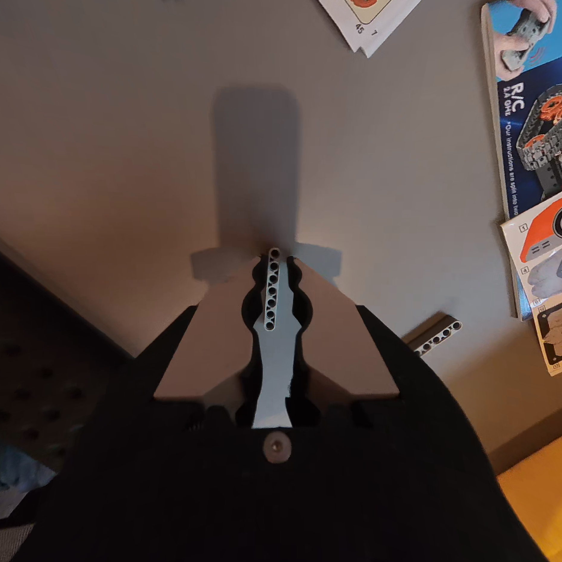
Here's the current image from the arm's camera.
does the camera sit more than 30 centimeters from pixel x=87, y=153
Nope.
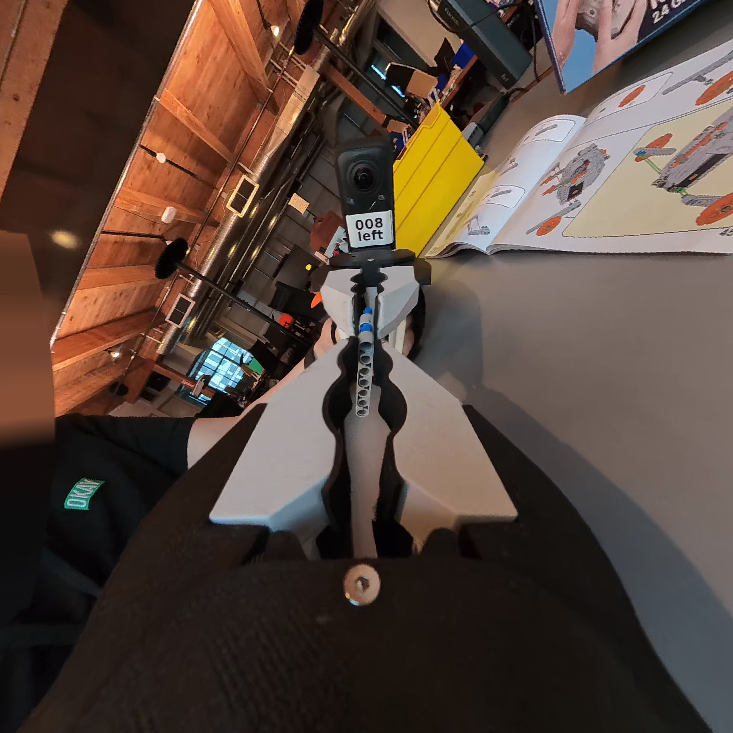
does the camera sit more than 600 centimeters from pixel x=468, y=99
Nope.
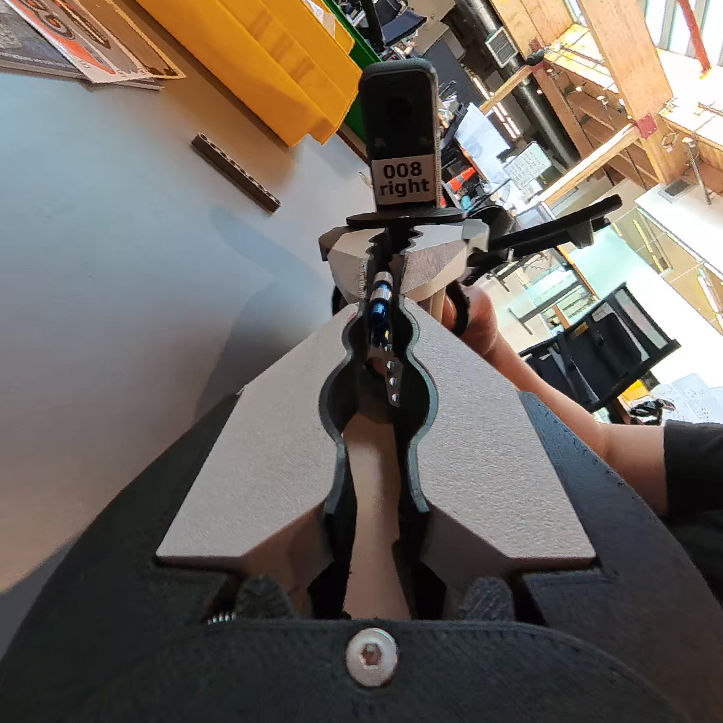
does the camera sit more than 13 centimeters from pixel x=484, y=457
Nope.
